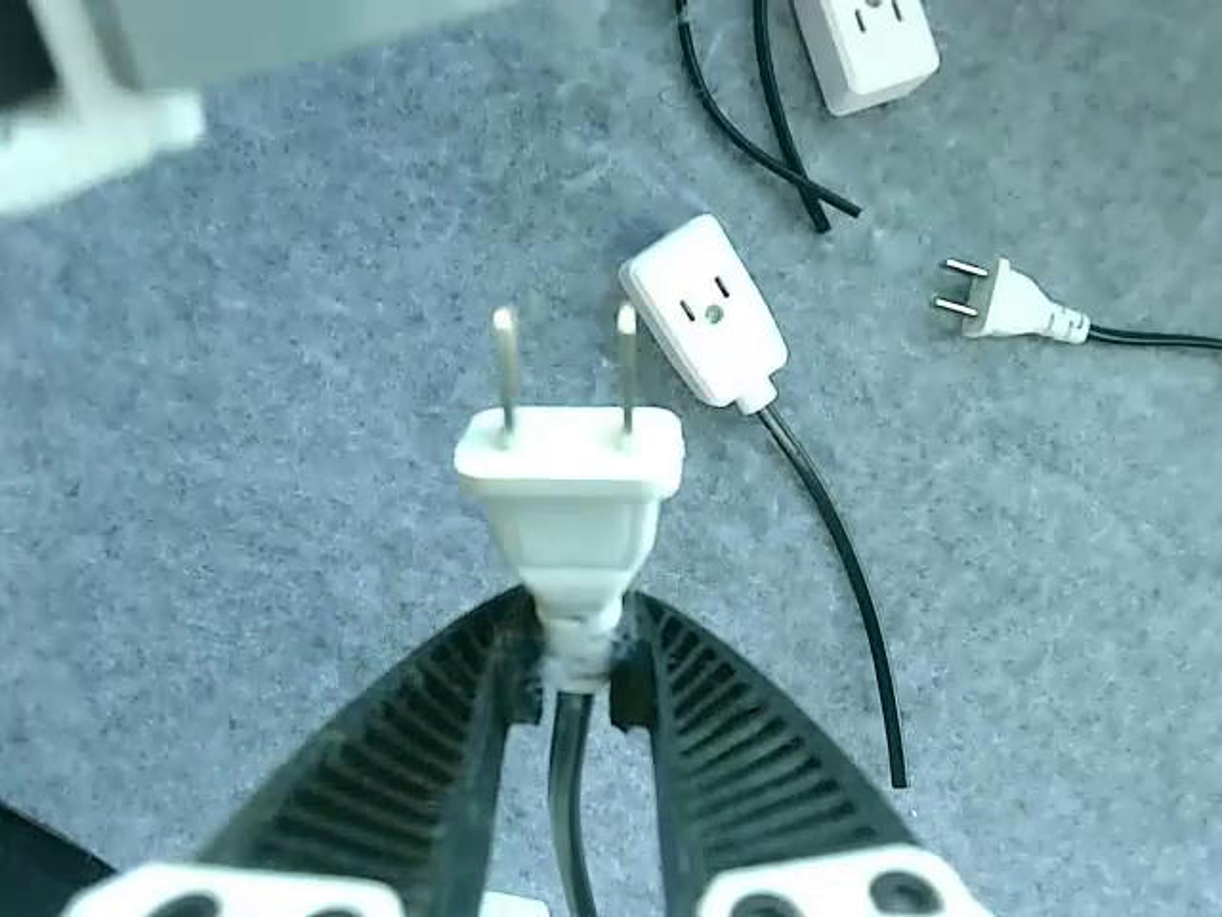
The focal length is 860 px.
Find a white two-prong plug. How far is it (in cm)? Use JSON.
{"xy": [569, 482], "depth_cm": 9.7}
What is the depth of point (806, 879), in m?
0.075
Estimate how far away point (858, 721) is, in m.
0.268
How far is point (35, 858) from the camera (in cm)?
23.7
